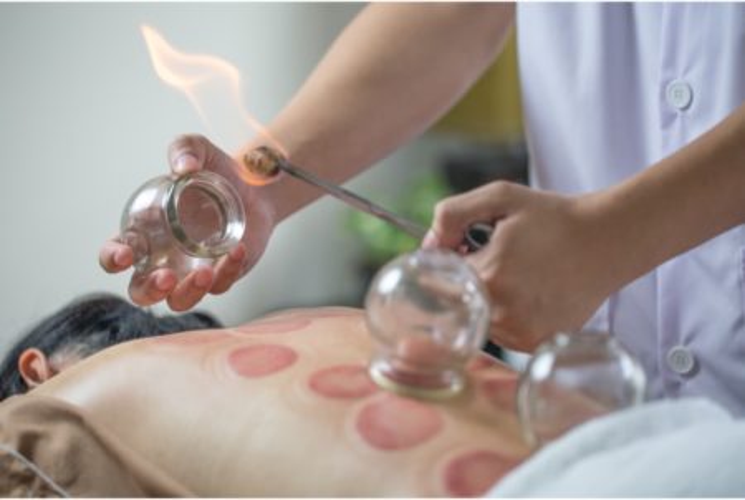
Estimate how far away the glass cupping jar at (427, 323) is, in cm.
93.0
